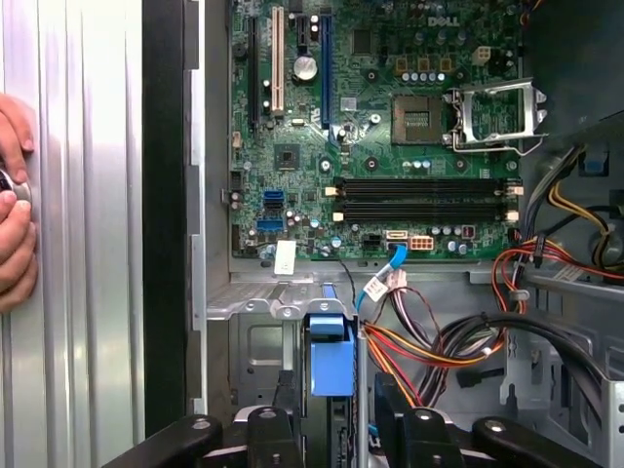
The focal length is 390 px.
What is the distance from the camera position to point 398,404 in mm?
122

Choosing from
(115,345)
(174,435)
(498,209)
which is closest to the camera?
(174,435)

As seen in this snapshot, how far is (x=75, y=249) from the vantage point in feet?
1.148

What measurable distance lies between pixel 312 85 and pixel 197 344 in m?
0.237

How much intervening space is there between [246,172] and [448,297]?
20.6cm

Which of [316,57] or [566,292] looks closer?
[566,292]

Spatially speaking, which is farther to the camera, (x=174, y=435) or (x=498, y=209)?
(x=498, y=209)

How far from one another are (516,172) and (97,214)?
37.0 cm

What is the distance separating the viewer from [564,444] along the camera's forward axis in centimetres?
26.8

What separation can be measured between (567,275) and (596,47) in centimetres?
15.8

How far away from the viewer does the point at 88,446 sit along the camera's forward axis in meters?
0.351

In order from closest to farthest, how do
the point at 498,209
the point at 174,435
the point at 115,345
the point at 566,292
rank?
the point at 174,435 < the point at 566,292 < the point at 498,209 < the point at 115,345

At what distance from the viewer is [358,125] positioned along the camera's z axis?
324mm

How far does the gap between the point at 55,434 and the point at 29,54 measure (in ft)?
1.145

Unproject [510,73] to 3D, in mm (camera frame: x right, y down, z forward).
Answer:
(167, -139, 321)

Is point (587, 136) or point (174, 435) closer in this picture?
point (174, 435)

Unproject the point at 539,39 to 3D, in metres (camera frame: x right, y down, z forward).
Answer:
(0.182, -0.160, 0.305)

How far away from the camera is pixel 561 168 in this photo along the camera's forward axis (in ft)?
1.007

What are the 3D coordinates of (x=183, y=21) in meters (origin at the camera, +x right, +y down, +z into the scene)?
(-0.058, -0.098, 0.172)

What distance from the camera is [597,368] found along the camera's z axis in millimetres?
222

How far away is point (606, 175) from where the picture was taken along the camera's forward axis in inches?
13.00

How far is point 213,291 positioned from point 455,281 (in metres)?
0.204

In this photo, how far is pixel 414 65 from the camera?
323 millimetres
